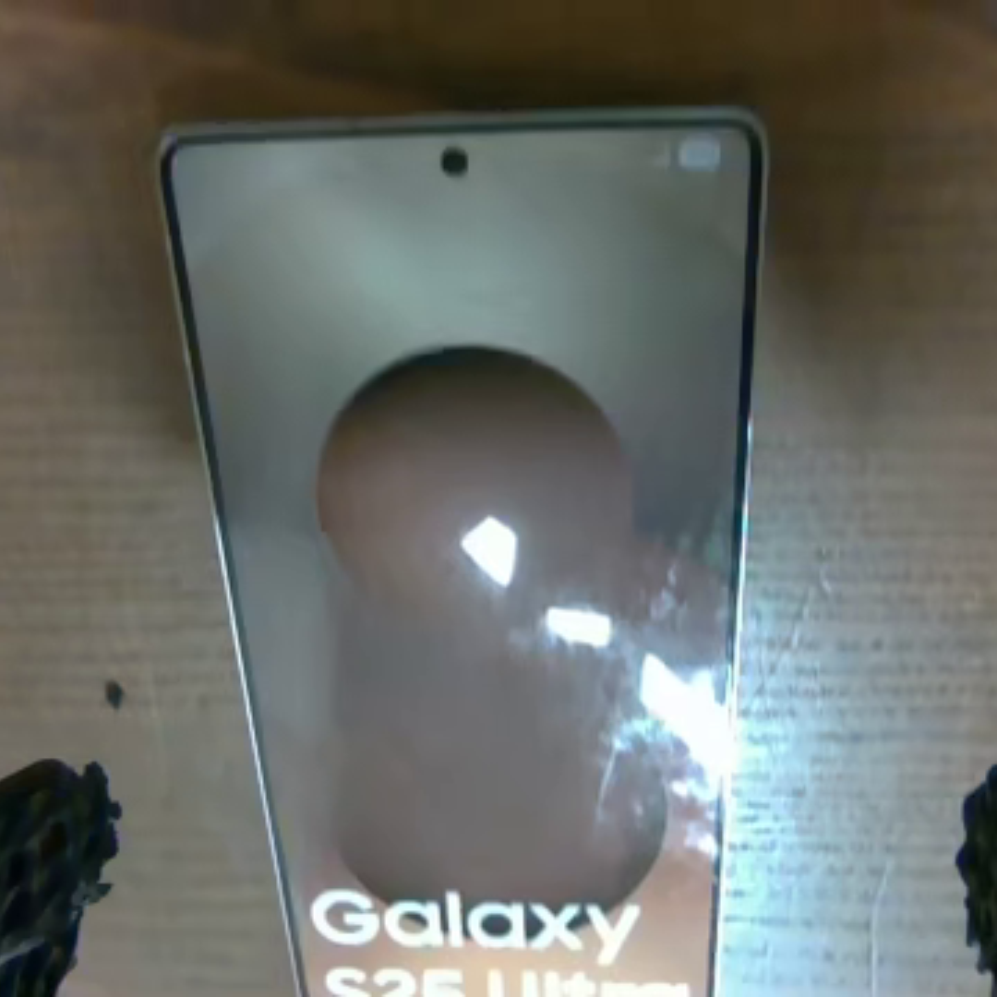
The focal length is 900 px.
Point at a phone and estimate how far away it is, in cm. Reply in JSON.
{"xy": [466, 281], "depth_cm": 11.6}
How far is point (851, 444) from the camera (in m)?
0.13
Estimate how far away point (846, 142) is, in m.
0.12
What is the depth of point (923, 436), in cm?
13.3
